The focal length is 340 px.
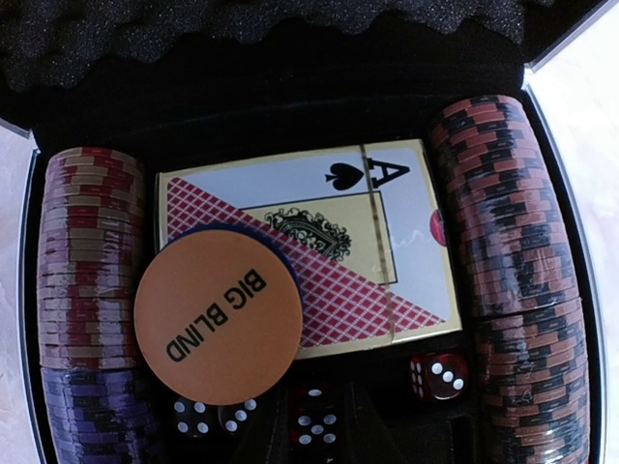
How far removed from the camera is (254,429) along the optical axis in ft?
0.23

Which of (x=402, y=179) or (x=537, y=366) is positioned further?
(x=402, y=179)

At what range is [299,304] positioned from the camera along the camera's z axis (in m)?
0.09

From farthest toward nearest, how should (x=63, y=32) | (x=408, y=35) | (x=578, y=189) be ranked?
(x=578, y=189), (x=408, y=35), (x=63, y=32)

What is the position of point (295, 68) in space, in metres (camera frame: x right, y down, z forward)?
(-0.005, -0.052, 0.099)

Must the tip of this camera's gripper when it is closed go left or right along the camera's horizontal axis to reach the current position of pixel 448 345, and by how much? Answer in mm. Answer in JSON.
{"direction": "right", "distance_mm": 43}

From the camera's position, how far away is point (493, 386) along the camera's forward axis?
8.6 centimetres

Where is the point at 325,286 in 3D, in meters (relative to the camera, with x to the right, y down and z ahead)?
(0.004, 0.016, 0.098)

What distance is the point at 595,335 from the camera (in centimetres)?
8.7

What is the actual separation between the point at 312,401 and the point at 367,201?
63 mm

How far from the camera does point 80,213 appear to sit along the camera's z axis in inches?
3.37

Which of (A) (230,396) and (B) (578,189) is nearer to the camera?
(A) (230,396)

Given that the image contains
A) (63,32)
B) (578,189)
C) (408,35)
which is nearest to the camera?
(63,32)

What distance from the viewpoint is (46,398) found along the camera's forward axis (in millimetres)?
71

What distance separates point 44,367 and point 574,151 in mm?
246

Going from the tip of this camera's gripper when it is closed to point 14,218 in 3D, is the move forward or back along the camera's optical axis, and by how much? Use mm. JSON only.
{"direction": "forward", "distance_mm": 35}

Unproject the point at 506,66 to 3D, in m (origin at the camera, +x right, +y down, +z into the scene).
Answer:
(0.073, -0.062, 0.103)

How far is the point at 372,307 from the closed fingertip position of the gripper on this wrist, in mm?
34

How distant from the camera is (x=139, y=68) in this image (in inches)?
3.80

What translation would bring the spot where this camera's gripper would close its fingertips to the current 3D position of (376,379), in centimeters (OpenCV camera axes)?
(2.0, -0.4, 0.7)

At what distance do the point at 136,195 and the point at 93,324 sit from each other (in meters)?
0.04

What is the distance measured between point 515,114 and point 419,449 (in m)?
0.12

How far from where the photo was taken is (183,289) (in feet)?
0.29

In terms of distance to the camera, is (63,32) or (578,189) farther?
(578,189)

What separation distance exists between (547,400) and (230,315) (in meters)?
0.09

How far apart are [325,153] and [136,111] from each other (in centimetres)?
6.4

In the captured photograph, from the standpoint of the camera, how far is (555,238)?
84mm
